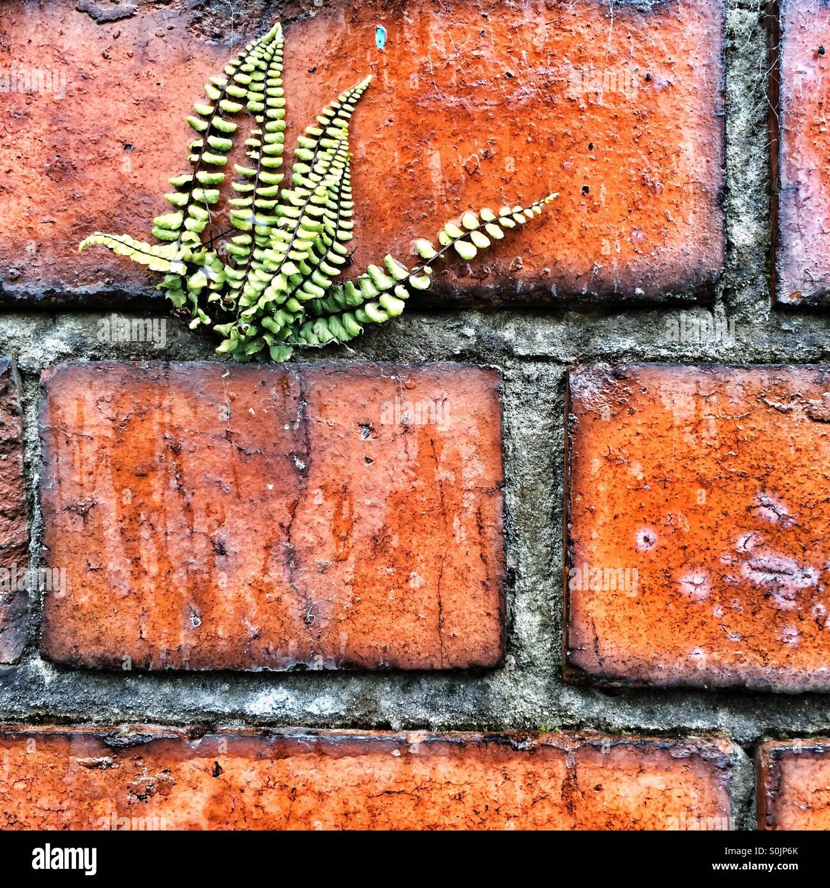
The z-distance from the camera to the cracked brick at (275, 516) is 0.233 m.
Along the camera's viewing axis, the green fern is 0.224 m out.
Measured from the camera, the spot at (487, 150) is 0.230 m away.
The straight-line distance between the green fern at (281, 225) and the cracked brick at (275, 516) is 0.067 m.
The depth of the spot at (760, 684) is 0.231 m.
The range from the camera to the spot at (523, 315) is 0.234 m.
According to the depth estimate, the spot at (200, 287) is 0.225 m from the camera.
